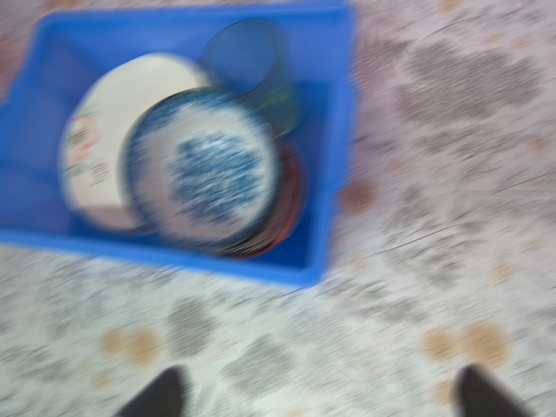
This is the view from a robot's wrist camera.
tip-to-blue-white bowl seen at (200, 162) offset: 10.6 centimeters to the left / 0.4 centimeters up / 20.2 centimeters forward.
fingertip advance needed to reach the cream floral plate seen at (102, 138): 31.2 centimeters.
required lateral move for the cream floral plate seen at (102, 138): Left.
